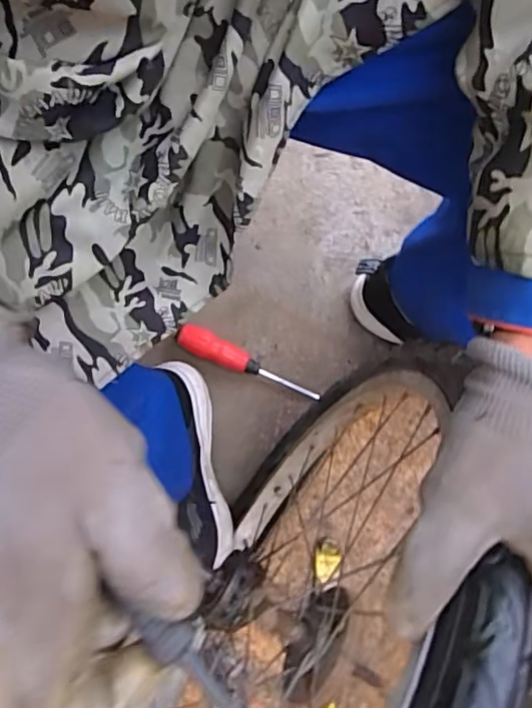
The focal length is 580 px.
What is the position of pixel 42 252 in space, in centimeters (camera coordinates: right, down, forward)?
(-15.0, -7.0, 37.9)

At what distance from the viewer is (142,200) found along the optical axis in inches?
14.53

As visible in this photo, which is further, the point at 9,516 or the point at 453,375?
the point at 453,375

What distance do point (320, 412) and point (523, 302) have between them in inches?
14.73

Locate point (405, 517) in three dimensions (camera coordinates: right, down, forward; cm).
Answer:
(15.6, 18.0, 67.9)

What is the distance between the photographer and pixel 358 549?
66.0cm

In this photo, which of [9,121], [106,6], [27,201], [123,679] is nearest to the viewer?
[123,679]

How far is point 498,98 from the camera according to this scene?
0.247 metres

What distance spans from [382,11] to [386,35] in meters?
0.013

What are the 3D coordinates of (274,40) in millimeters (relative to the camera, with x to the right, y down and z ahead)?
(5, -186, 328)

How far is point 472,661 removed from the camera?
232mm

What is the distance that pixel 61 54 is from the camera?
0.975 feet

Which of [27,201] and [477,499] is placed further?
[27,201]

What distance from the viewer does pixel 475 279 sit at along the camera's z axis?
10.92 inches

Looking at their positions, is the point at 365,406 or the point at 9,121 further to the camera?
the point at 365,406

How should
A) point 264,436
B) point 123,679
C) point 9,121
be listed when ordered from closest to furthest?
point 123,679 → point 9,121 → point 264,436

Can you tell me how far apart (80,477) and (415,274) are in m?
0.458

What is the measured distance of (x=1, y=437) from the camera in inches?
7.50

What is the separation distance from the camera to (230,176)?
0.411m

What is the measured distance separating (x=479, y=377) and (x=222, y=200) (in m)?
0.244

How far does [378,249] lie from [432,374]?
39.7 cm

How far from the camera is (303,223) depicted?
30.36 inches

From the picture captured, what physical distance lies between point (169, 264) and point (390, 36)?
8.84 inches
